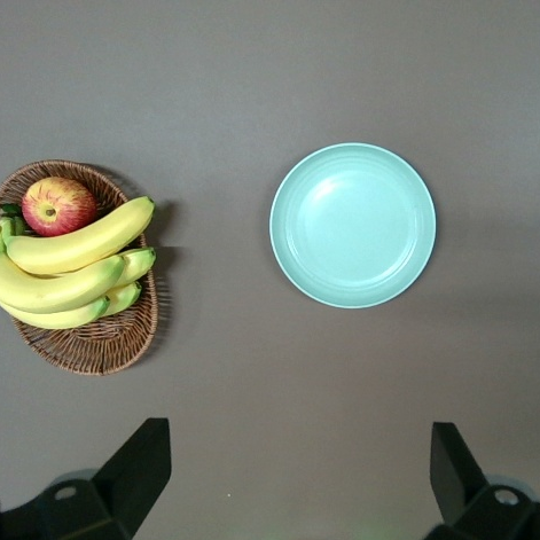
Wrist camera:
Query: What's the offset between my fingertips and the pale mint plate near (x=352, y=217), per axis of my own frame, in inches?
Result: right by 1.5 inches, then up by 4.2 inches, then forward by 15.6 inches
